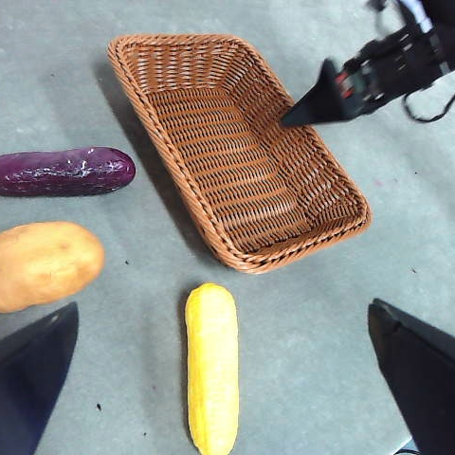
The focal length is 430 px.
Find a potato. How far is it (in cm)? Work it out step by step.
Location: (38, 263)
Edges: (25, 225), (45, 303)
Apparent size = √((45 - 25)² + (303 - 225)²) = 81 px
Real size ≈ 5.9 cm
Depth = focal length × real size / apparent size = 430 × 5.9 / 81 = 31.3 cm
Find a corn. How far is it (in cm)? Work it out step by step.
Location: (210, 315)
Edges: (188, 370), (237, 368)
Apparent size = √((237 - 188)² + (370 - 368)²) = 49 px
Real size ≈ 3.8 cm
Depth = focal length × real size / apparent size = 430 × 3.8 / 49 = 33.3 cm
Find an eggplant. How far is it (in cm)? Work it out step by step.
Location: (88, 171)
Edges: (27, 152), (30, 195)
Apparent size = √((30 - 27)² + (195 - 152)²) = 43 px
Real size ≈ 3.8 cm
Depth = focal length × real size / apparent size = 430 × 3.8 / 43 = 38.0 cm
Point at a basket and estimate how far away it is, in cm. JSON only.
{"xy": [269, 198], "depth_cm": 49.3}
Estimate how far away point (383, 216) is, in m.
0.562
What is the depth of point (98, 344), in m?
0.343
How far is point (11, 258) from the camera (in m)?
0.301
